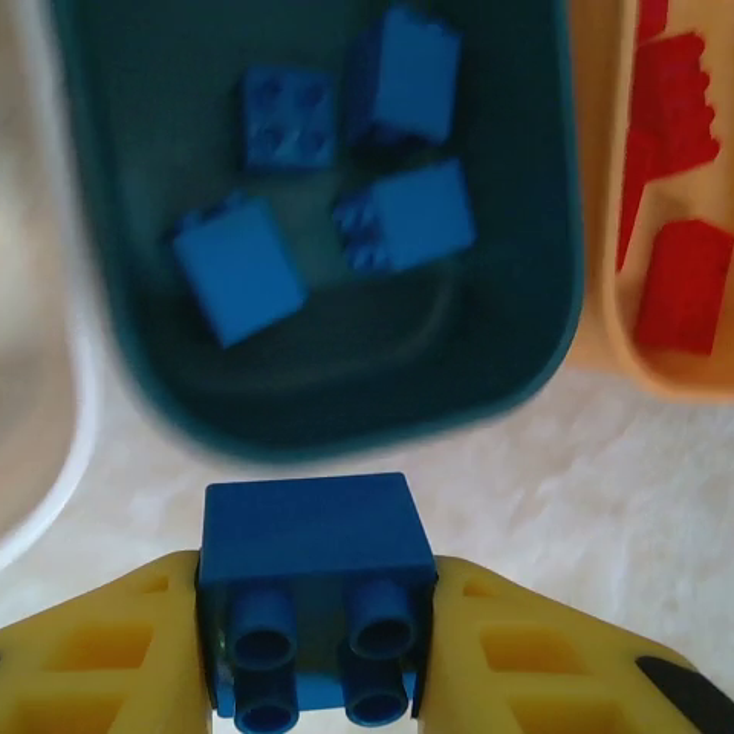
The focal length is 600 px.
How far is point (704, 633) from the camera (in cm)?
36.3
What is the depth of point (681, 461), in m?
0.34
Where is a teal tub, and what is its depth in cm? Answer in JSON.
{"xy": [441, 344], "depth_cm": 25.9}
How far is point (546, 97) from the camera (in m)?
0.21
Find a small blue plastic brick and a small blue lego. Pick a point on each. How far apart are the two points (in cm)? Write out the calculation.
Small blue plastic brick: pixel (288, 103), depth ≈ 21.2 cm
Small blue lego: pixel (410, 220), depth ≈ 22.1 cm
Difference in the image plane ≈ 6.0 cm
Depth difference = 22.1 − 21.2 = 0.9 cm
Total distance = √(difference in the image plane² + depth difference²) = √(6.0² + 0.9²) = 6.1 cm
